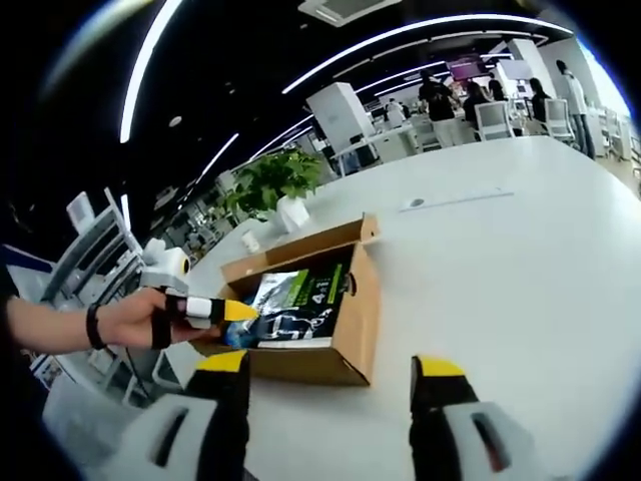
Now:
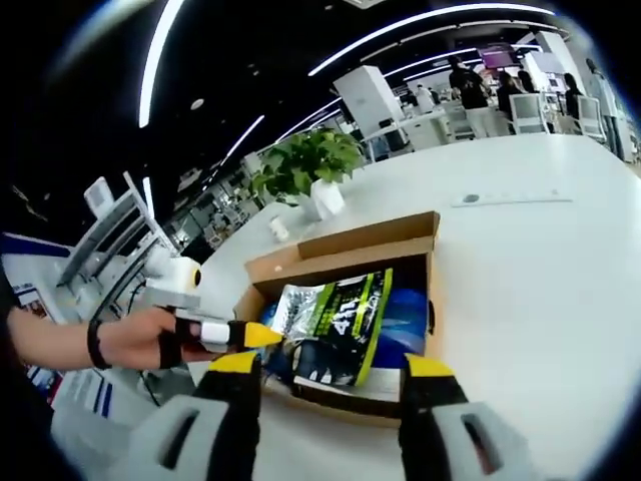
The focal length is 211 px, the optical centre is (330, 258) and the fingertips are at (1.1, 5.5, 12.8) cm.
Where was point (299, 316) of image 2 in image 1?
[270, 298]
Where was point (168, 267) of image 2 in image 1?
[162, 255]
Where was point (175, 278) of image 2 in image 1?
[168, 264]
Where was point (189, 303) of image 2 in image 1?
[179, 286]
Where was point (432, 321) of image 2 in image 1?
[353, 287]
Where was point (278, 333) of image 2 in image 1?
[254, 309]
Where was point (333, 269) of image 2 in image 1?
[288, 262]
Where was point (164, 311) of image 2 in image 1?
[157, 291]
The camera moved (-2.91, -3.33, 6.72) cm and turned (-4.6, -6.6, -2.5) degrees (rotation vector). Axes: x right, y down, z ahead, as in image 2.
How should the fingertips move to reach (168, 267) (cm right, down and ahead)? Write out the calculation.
Same point in image 1: (162, 255)
Lens distortion: too large to triangulate
Estimated depth ≈ 19.5 cm
Right of the camera ≈ -19.0 cm
Down from the camera ≈ 1.0 cm
Offset = (right, down, depth) - fingertips = (-19.0, 1.0, 19.5) - (1.1, 5.5, 12.8) = (-20.1, -4.5, 6.7) cm
Between the fingers? no
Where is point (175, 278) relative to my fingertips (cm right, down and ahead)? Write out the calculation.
Same point in image 1: (168, 264)
Lens distortion: too large to triangulate
Estimated depth ≈ 19.6 cm
Right of the camera ≈ -17.9 cm
Down from the camera ≈ 2.3 cm
Offset = (right, down, depth) - fingertips = (-17.9, 2.3, 19.6) - (1.1, 5.5, 12.8) = (-19.0, -3.2, 6.8) cm
Between the fingers? no
